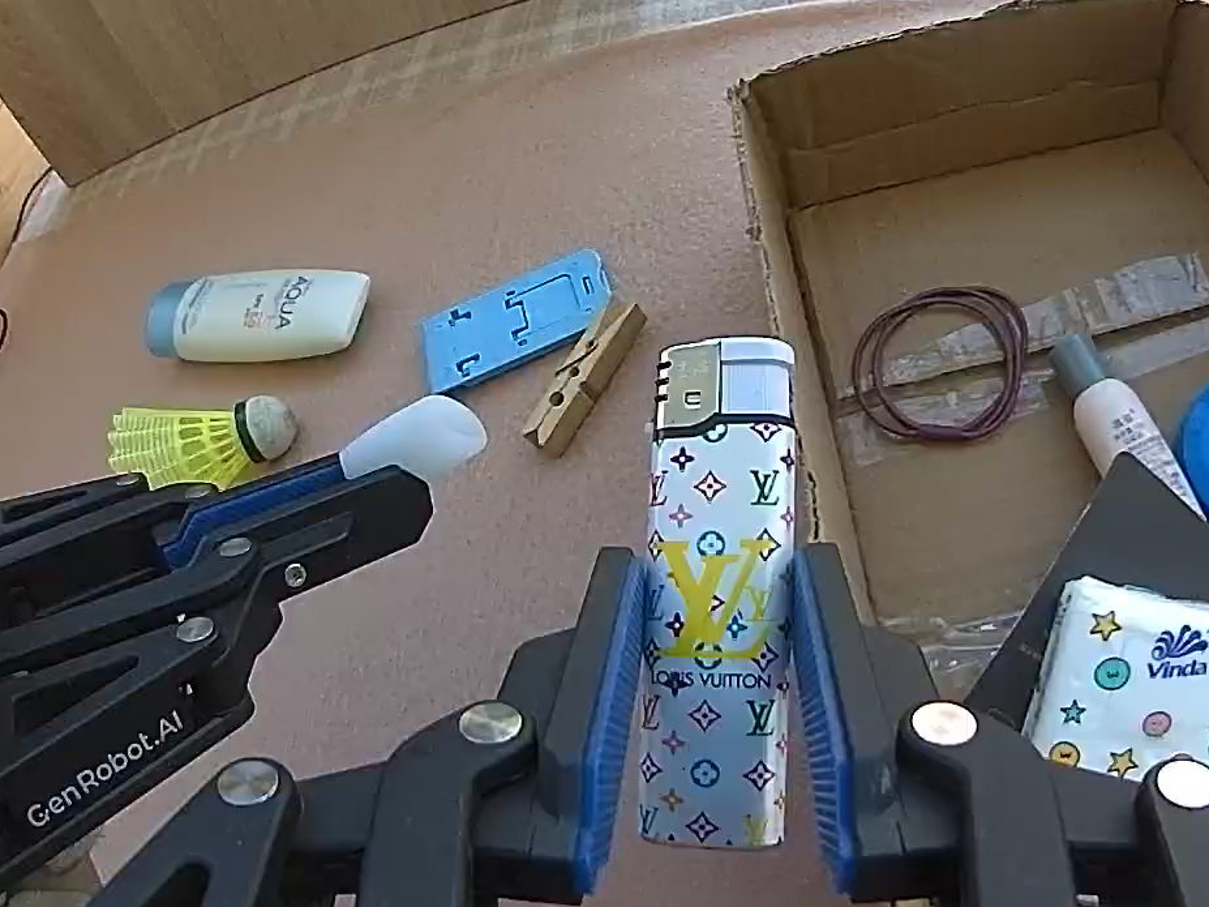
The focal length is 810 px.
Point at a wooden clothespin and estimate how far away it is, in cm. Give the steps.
Location: (577, 384)
Edge pixels: (536, 446), (632, 303)
Apparent size = √((632 - 536)² + (446 - 303)²) = 172 px
True size ≈ 5.8 cm
Distance from the camera = focal length × true size / apparent size = 810 × 5.8 / 172 = 27.3 cm
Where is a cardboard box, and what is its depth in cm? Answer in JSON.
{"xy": [1113, 161], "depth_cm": 25.8}
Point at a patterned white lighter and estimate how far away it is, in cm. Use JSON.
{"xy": [714, 714], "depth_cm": 11.0}
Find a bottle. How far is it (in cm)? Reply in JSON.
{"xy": [257, 313], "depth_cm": 31.1}
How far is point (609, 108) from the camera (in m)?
0.344
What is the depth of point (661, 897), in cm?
18.9
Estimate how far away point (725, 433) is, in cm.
12.4
